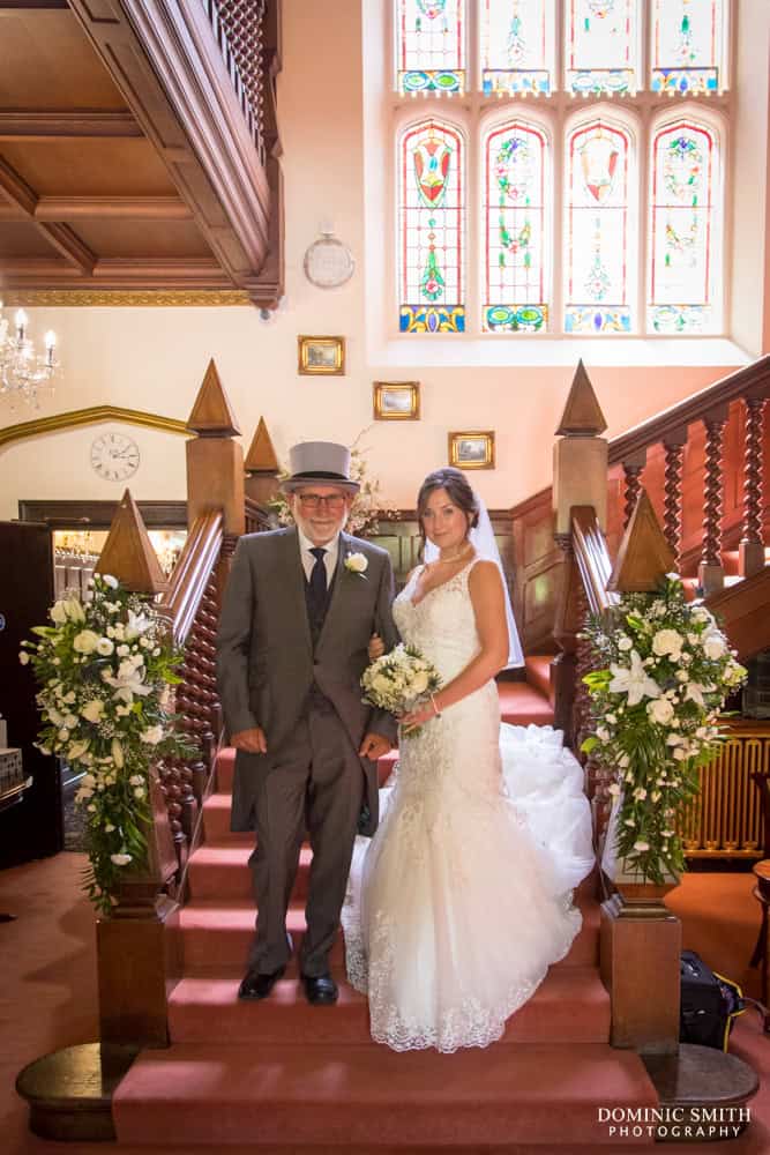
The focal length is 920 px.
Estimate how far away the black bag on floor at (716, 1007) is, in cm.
335.4
